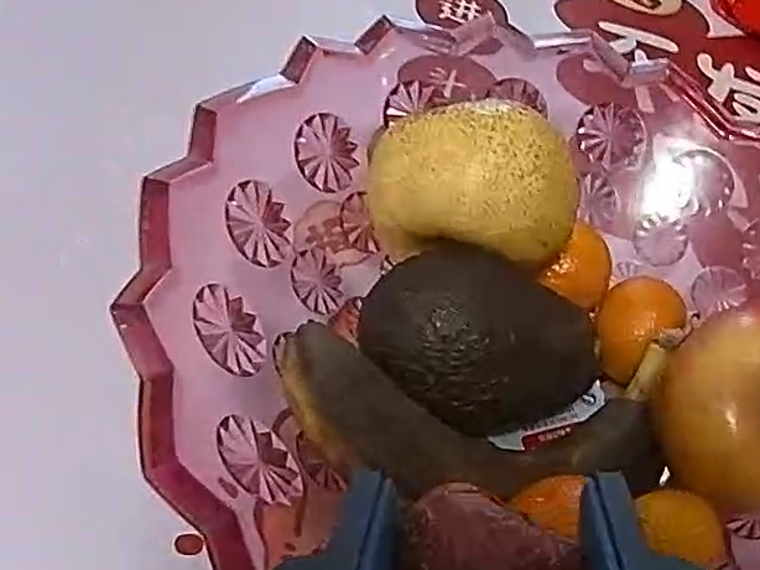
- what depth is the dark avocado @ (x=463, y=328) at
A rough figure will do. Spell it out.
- Nine inches
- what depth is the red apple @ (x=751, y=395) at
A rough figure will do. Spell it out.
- Eight inches
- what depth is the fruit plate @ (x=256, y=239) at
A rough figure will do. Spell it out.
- Ten inches
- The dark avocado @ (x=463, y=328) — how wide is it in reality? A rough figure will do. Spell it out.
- Three inches
